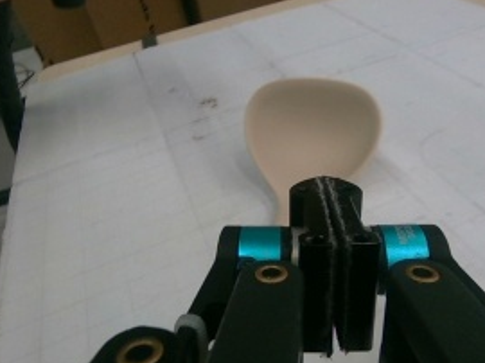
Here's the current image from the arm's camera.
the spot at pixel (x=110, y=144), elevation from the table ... 0 mm.
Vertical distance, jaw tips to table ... 89 mm.
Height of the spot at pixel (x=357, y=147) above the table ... 26 mm.
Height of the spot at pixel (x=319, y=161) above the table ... 15 mm.
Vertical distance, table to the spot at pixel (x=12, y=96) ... 19 mm.
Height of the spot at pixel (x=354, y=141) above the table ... 29 mm.
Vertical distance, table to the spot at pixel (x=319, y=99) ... 50 mm.
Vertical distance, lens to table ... 171 mm.
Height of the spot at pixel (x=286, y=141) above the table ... 26 mm.
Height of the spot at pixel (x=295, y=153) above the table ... 20 mm.
